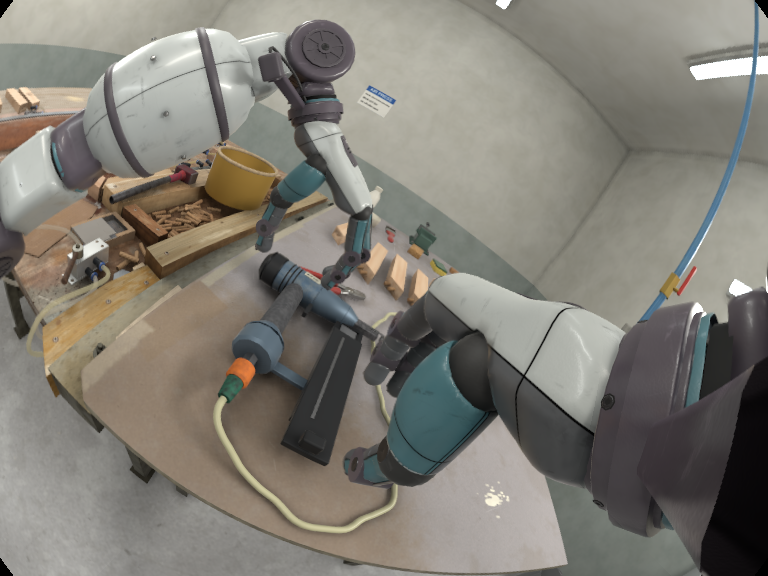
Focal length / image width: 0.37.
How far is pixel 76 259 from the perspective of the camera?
25.0cm

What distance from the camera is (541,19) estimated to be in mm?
1298

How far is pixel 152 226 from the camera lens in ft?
1.383

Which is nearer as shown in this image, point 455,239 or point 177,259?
point 177,259

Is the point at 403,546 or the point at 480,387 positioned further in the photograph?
the point at 403,546

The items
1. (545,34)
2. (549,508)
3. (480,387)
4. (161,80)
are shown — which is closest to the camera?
(480,387)

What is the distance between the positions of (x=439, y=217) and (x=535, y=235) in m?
1.029

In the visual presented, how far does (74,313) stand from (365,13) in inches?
123.88

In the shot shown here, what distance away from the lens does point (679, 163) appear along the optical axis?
1304 mm

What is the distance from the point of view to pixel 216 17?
5.822 feet

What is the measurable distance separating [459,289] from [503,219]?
276.6cm

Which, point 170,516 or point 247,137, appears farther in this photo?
point 247,137

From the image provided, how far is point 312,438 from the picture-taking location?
245 mm

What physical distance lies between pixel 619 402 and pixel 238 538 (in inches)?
44.99

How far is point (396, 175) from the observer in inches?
98.16

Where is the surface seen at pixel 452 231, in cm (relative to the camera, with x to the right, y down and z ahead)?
(66.4, -54.8, 265.3)

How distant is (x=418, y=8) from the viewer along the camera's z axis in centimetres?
175.7

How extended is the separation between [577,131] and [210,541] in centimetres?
382.7

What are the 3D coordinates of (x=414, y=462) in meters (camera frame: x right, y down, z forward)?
(0.012, 0.071, 0.099)

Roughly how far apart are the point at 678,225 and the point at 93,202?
9.807ft

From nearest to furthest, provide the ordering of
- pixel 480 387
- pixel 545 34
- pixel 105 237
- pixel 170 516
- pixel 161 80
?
pixel 480 387 < pixel 161 80 < pixel 105 237 < pixel 170 516 < pixel 545 34

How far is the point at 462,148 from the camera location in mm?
2329

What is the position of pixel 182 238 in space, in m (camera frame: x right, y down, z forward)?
(-0.392, -0.096, 0.448)
